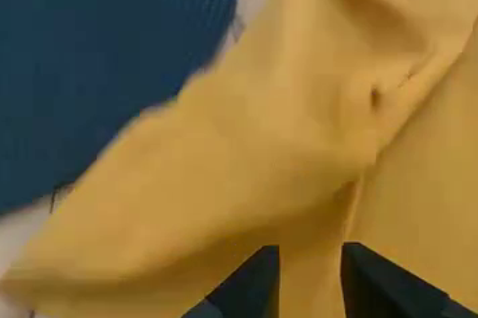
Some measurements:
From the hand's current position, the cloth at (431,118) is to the right.
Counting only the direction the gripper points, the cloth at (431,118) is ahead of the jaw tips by 5.0 in.
